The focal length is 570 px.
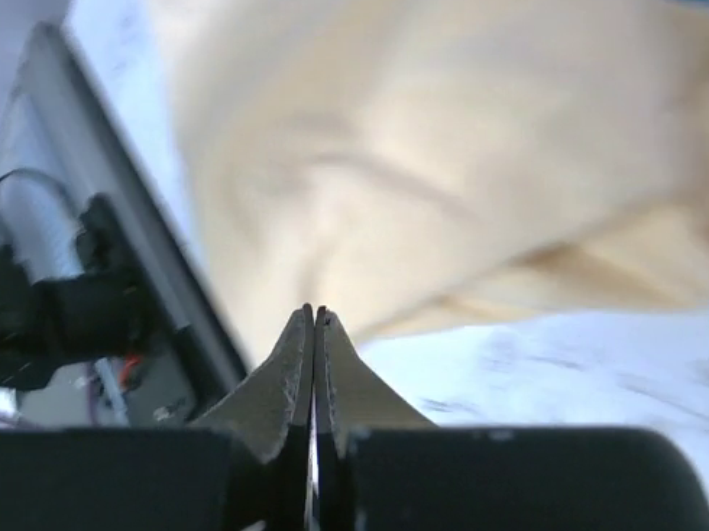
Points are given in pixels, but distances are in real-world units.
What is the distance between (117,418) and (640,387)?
0.39 meters

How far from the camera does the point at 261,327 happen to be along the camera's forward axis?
295 millimetres

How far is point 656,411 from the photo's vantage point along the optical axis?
20.5cm

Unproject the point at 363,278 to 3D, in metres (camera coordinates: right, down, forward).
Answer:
(0.004, 0.006, 0.247)

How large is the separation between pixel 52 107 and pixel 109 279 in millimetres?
225

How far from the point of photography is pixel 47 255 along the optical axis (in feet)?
1.76

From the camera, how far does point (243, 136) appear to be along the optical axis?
0.28 m

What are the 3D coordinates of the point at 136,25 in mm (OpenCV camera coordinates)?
(-167, -185, 418)

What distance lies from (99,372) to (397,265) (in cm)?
34.2

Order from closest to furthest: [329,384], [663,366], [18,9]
1. [329,384]
2. [663,366]
3. [18,9]

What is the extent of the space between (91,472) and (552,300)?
216mm

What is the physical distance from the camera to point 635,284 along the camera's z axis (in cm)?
20.7

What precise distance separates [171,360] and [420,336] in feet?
0.65

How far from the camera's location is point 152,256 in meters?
0.40

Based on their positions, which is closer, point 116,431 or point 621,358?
point 116,431

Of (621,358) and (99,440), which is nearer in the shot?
(99,440)

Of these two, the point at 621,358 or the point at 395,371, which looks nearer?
the point at 621,358

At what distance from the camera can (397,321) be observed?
0.27 m

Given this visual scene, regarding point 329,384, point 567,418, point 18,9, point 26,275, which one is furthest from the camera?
point 18,9

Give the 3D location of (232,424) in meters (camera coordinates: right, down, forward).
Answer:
(-0.017, 0.022, 0.077)

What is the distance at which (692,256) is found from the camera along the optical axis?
19.5 cm

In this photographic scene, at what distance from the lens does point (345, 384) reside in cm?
9.5

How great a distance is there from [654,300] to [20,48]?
59.2cm
